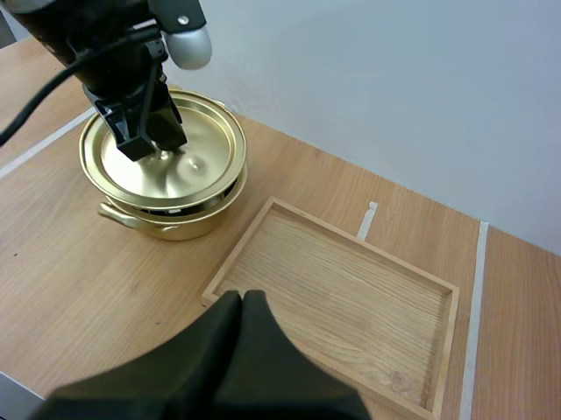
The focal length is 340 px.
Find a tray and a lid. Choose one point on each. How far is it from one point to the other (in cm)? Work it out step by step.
Tray: pixel (371, 317), depth ≈ 38.7 cm
Lid: pixel (180, 178), depth ≈ 36.1 cm
Difference across the image ≈ 26.0 cm
Depth difference = 38.7 - 36.1 = 2.6 cm
Straight-line distance = √(difference across the image² + depth difference²) = √(26.0² + 2.6²) = 26.1 cm
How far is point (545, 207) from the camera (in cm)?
44.9
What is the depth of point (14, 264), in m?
0.367
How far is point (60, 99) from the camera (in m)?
0.525
